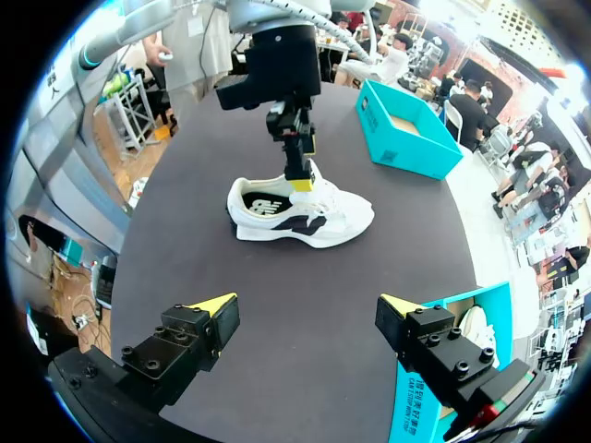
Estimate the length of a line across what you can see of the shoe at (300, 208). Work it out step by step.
Actual span ≈ 24.5 cm
Edge pixels: (236, 224), (357, 194)
Span in pixels = sqrt((357 - 236)^2 + (224 - 194)^2) = 125 px
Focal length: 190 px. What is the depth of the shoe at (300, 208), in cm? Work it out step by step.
Distance from the camera = focal length * actual span / span in pixels = 190 * 24.5 / 125 = 37.2 cm
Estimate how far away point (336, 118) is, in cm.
61.8
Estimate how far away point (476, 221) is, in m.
0.58
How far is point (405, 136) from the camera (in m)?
0.43
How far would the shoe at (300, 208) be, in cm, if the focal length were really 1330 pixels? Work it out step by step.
Distance from the camera = focal length * actual span / span in pixels = 1330 * 24.5 / 125 = 260.7 cm
